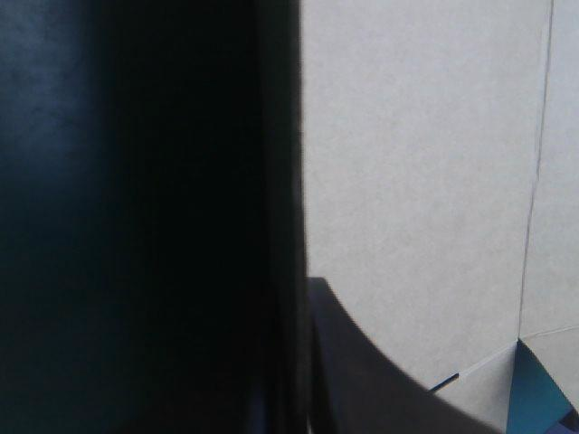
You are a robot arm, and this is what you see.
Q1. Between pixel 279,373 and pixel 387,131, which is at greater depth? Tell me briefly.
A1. Depth comparison of pixel 279,373 and pixel 387,131: the farther is pixel 387,131.

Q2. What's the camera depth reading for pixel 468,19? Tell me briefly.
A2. From the viewpoint of this photo, pixel 468,19 is 20.5 centimeters away.

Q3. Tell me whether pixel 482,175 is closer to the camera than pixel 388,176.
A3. No

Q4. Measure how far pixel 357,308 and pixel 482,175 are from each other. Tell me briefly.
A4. Measured point to point, pixel 357,308 and pixel 482,175 are 9.9 centimeters apart.

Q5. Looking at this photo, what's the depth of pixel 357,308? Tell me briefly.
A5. The estimated depth of pixel 357,308 from the camera is 20.1 centimeters.

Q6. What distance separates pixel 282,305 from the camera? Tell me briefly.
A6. From the viewpoint of this photo, pixel 282,305 is 10.2 centimeters away.

